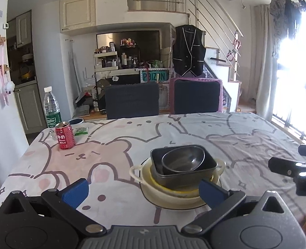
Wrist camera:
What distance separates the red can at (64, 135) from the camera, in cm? Roughly 55.1 cm from the viewpoint.
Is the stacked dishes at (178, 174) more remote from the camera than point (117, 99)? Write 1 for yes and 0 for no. 0
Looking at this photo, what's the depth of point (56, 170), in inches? Looks like 17.9 in.
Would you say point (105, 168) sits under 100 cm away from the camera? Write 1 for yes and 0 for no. 1
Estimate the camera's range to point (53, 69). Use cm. About 190.9 cm.
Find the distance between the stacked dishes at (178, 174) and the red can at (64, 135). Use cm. Looks like 44.4 cm.
